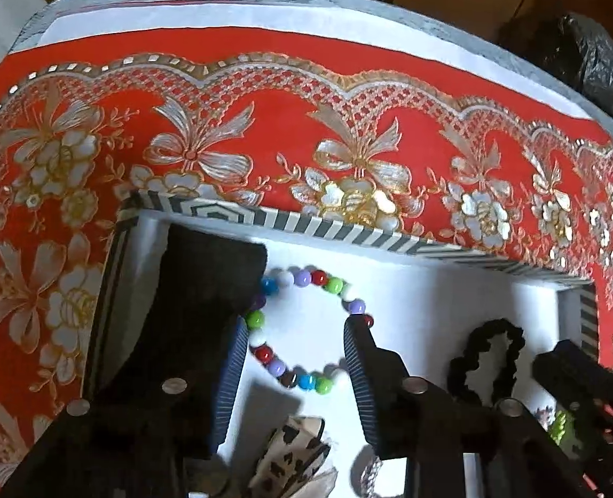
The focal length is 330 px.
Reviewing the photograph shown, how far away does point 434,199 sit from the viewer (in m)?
0.22

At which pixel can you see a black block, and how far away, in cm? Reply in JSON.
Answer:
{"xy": [211, 276], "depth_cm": 14.1}

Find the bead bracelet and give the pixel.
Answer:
(307,330)

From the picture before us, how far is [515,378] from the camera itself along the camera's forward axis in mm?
180

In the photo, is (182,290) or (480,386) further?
(480,386)

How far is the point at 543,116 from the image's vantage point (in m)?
0.30

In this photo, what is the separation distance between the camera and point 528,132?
28.0cm

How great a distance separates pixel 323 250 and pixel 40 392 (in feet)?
0.61

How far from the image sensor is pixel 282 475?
11.7 cm

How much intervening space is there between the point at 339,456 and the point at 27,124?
30.6 cm

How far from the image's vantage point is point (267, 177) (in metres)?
0.19

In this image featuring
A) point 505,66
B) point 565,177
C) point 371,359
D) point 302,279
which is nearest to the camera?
point 371,359

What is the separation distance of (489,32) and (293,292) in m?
0.85

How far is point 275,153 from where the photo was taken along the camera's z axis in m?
0.20

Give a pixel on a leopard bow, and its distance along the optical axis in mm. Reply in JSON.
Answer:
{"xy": [291, 463], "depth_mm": 117}

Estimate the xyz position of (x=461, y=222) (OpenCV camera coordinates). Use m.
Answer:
(0.111, -0.018, 0.217)

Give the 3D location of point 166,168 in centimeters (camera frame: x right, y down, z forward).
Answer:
(-8.4, -4.8, 18.1)

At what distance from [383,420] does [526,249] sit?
9.14 inches

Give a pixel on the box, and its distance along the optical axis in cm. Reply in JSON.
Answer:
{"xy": [350, 234], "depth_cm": 16.2}

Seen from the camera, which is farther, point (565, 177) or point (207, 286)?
point (565, 177)

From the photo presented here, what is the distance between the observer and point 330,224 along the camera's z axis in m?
0.15
